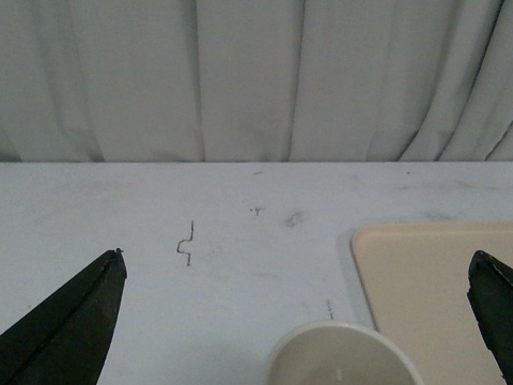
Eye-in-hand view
- Identify whether the mug at <343, 367> is left or right of the gripper in the image.
- right
- Along the approach vector, what's the offset from the TCP to the mug at <343, 367>?
- 10.9 cm
